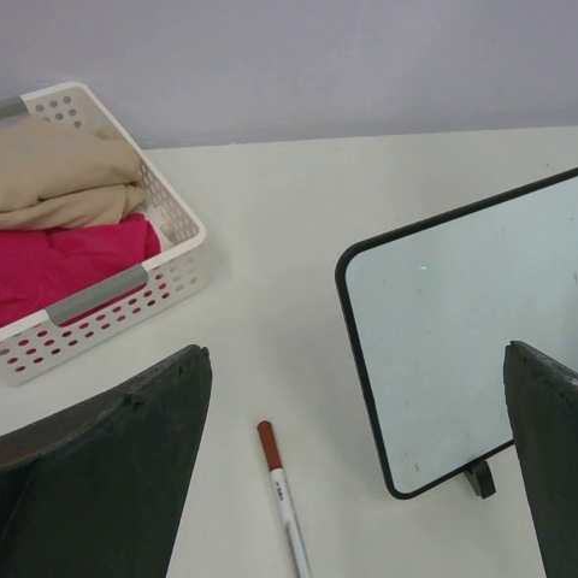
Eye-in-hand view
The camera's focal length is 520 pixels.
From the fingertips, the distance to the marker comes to 12.0 inches.
